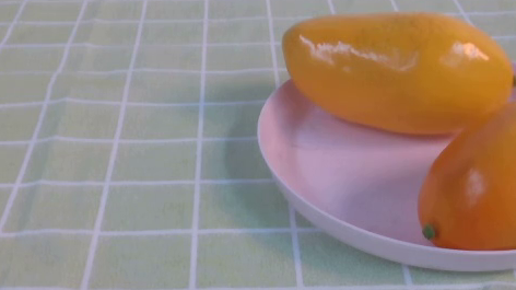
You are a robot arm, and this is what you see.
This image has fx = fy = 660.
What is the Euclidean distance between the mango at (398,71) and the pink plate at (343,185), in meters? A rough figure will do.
0.06

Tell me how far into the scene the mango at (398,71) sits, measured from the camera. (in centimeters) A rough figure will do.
34

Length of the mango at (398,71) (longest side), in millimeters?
115

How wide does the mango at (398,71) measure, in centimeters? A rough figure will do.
6

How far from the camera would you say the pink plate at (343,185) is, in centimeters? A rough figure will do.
34

